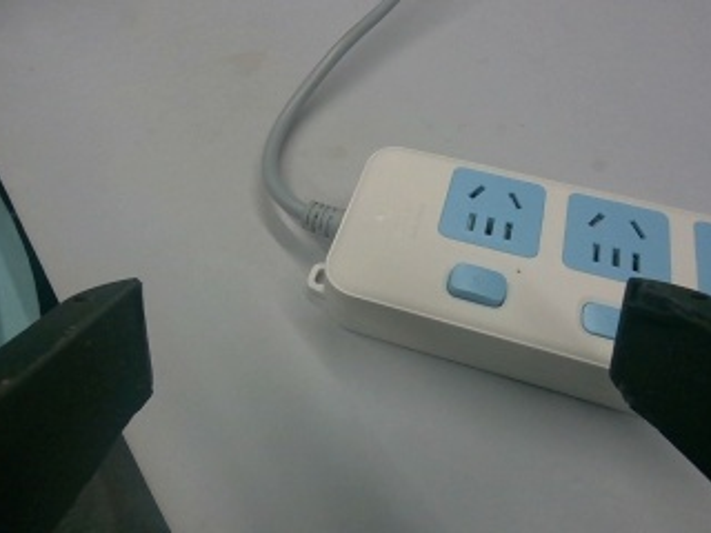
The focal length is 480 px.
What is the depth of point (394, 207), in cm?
17.6
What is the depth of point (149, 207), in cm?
21.8
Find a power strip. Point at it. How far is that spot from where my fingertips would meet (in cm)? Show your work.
Where the fingertips would meet: at (375, 294), depth: about 11.2 cm
Power strip: at (485, 256), depth: about 16.3 cm
Ahead = object depth - fingertip depth = 16.3 - 11.2 = 5.1 cm
Right of the fingertips: about 4.1 cm
Down from the fingertips: about -1.0 cm
Straight-line distance = sqrt(ahead^2 + right^2 + down^2) = sqrt(5.1^2 + 4.1^2 + (-1.0)^2) = 6.6 cm
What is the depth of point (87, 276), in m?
0.199
